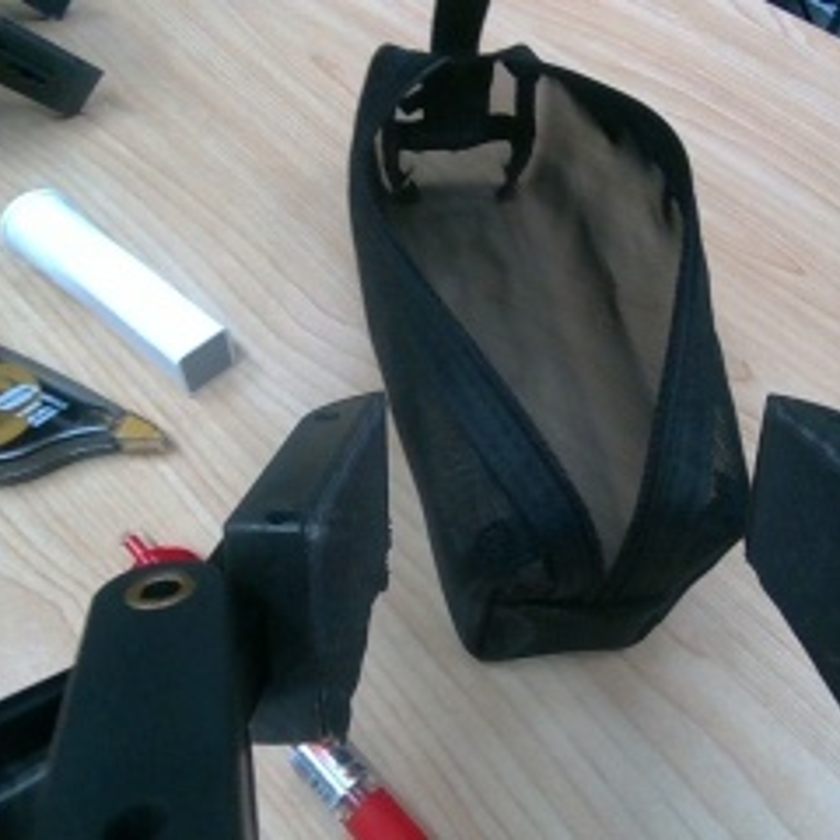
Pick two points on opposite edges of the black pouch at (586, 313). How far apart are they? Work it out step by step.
Actual span ≈ 8.0 cm
Edge pixels: (378, 353), (708, 290)
Span in pixels = √((708 - 378)² + (353 - 290)²) = 336 px
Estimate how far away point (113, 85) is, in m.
0.34
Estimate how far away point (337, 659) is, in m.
0.08
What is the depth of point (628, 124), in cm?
22.4
